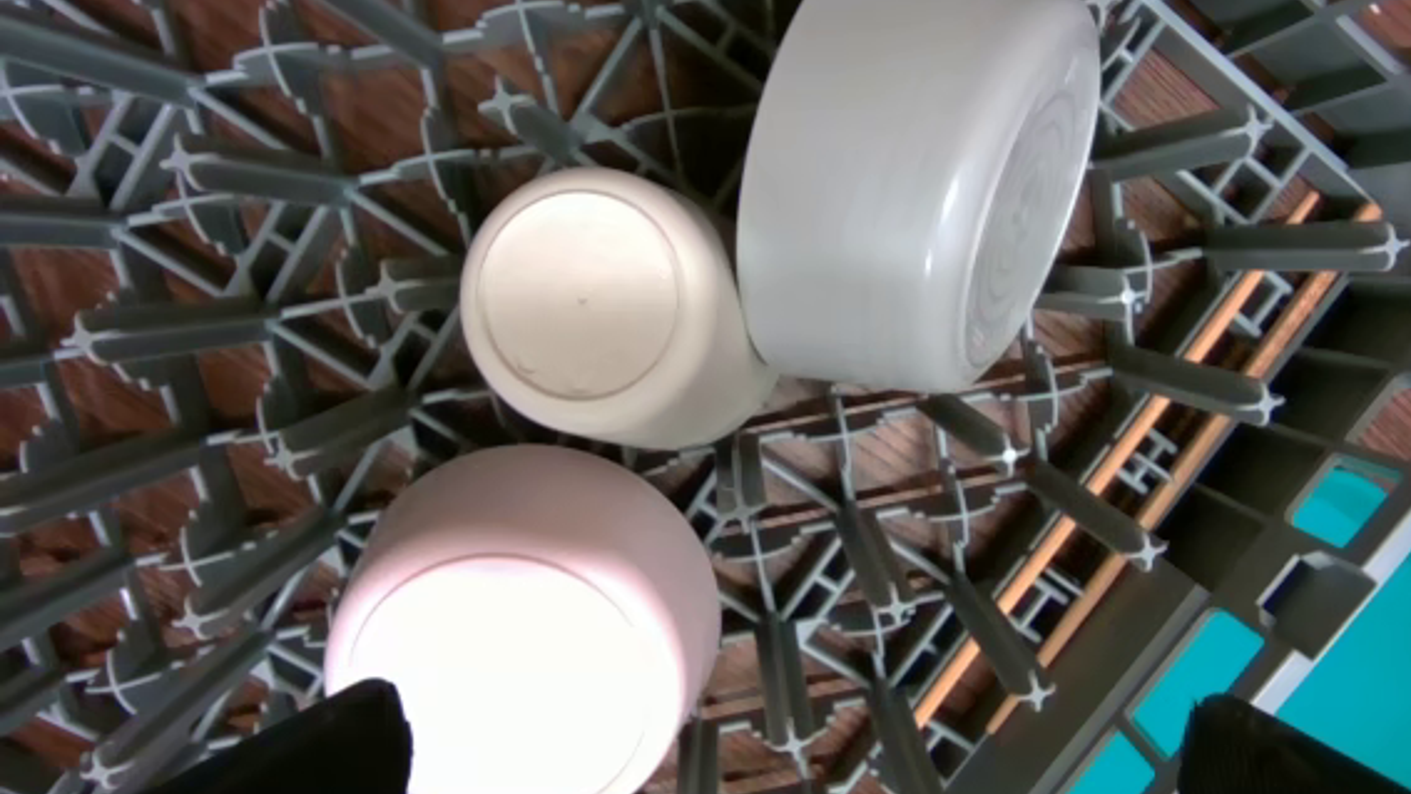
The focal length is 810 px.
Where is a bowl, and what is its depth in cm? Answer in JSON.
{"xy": [521, 640], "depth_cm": 21.4}
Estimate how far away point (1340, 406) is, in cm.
27.4
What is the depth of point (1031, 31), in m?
0.163
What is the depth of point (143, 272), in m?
0.265
